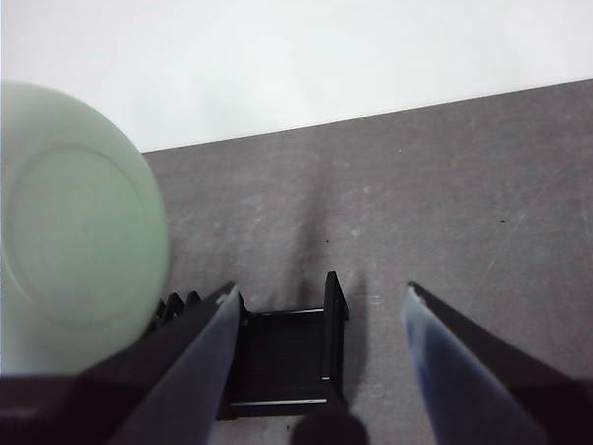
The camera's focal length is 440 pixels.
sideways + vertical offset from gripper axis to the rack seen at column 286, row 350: left: 3.9 cm; down: 25.6 cm
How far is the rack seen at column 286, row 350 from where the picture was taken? around 49.5 cm
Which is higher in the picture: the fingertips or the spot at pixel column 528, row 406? the fingertips
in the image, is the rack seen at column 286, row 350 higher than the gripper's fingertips no
